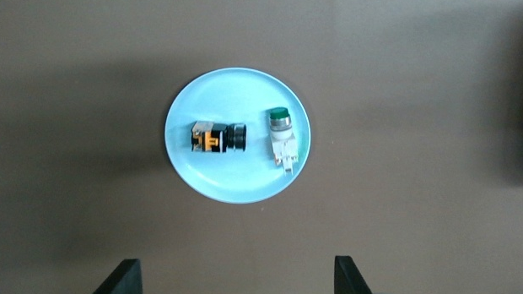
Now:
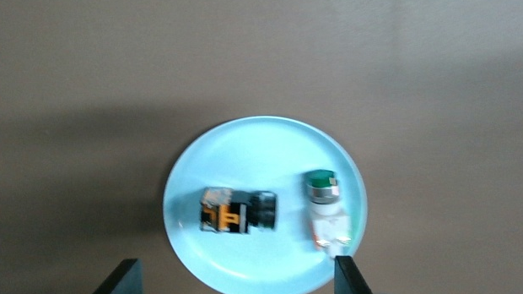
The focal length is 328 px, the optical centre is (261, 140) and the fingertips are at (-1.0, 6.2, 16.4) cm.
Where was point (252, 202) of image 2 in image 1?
[227, 130]
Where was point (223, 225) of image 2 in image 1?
[207, 147]
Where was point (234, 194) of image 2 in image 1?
[216, 125]
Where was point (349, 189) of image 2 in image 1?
[298, 121]
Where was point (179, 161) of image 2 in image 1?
[174, 102]
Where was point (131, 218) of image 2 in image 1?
[140, 144]
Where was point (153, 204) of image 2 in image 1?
[157, 134]
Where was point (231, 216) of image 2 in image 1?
[213, 140]
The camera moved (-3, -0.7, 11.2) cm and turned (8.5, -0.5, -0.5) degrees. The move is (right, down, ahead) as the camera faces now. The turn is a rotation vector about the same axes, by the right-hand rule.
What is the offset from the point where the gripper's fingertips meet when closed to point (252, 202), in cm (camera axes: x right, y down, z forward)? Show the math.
Same point in image 1: (227, 130)
Lens distortion: small
With the camera's turn undone = (227, 130) rotated by (-8.5, 0.5, 0.5) degrees = (230, 179)
Parallax in y = 179 - 202 = -23 px
Pixels from centre = 179 - 140 = 39 px
Depth = (focal length * move down - pixels from centre * move ahead) / parallax = (328 * (-0.7) - 39 * 11.2) / (-23) = (-229.6 - 436.8) / (-23) = -666.4 / (-23) = 29.0 cm
Right of the camera = (x - centre x) * depth / focal length = (252 - 261) * 29.0 / 328 = -0.8 cm
Down from the camera = (y - centre y) * depth / focal length = (202 - 140) * 29.0 / 328 = 5.5 cm
Offset = (right, down, depth) - fingertips = (-0.8, 5.5, 29.0) - (-1.0, 6.2, 16.4) = (0.2, -0.7, 12.6) cm
Between the fingers? no
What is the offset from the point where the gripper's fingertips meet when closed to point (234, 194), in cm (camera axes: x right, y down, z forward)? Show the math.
Same point in image 1: (216, 125)
Lens distortion: small
With the camera's turn undone = (216, 125) rotated by (-8.5, 0.5, 0.5) degrees = (219, 173)
Parallax in y = 173 - 194 = -21 px
Pixels from centre = 173 - 140 = 33 px
Depth = (focal length * move down - pixels from centre * move ahead) / parallax = (328 * (-0.7) - 33 * 11.2) / (-21) = (-229.6 - 369.6) / (-21) = -599.2 / (-21) = 28.5 cm
Right of the camera = (x - centre x) * depth / focal length = (234 - 261) * 28.5 / 328 = -2.3 cm
Down from the camera = (y - centre y) * depth / focal length = (194 - 140) * 28.5 / 328 = 4.7 cm
Offset = (right, down, depth) - fingertips = (-2.3, 4.7, 28.5) - (-1.0, 6.2, 16.4) = (-1.3, -1.5, 12.1) cm
Between the fingers? no
